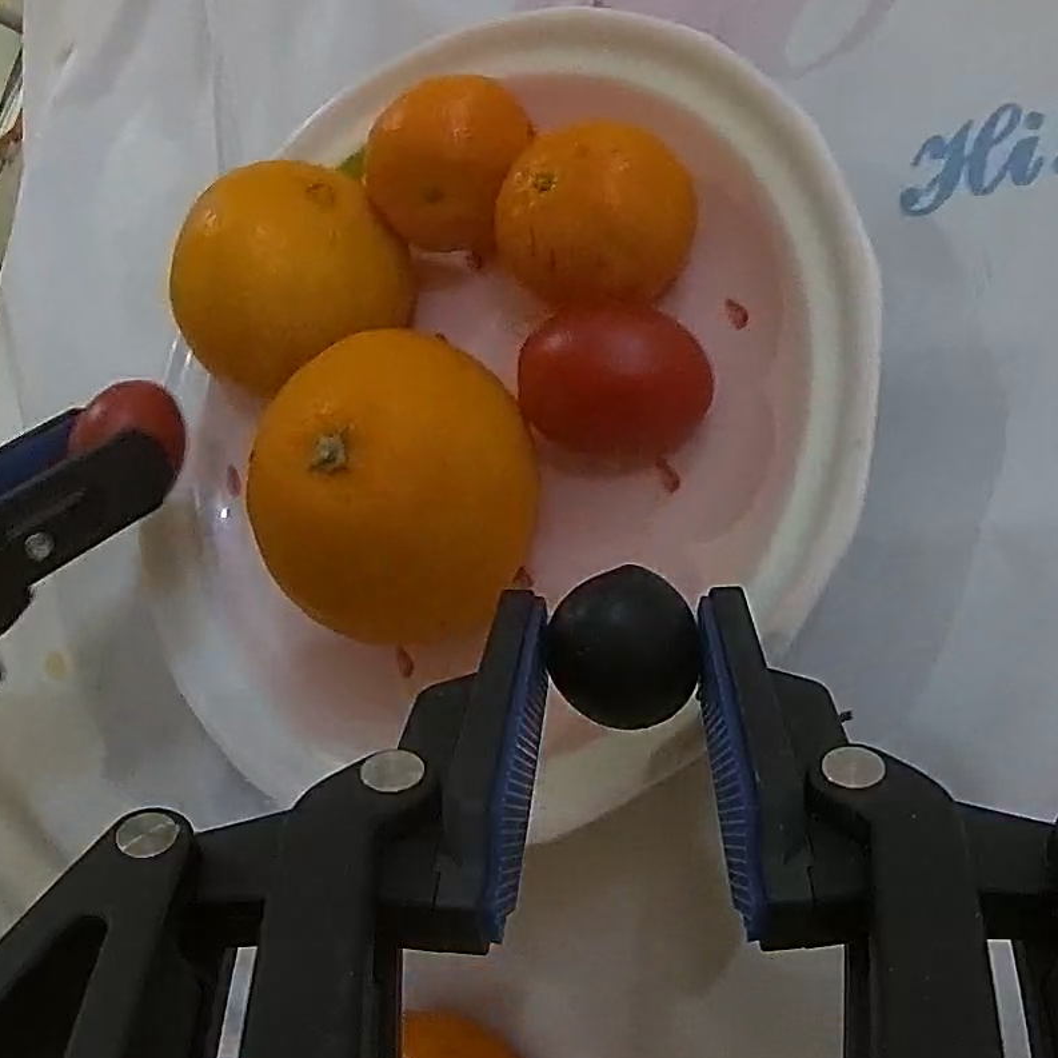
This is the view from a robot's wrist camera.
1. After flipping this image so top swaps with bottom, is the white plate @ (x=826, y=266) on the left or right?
right
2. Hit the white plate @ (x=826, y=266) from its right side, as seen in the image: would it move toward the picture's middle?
yes
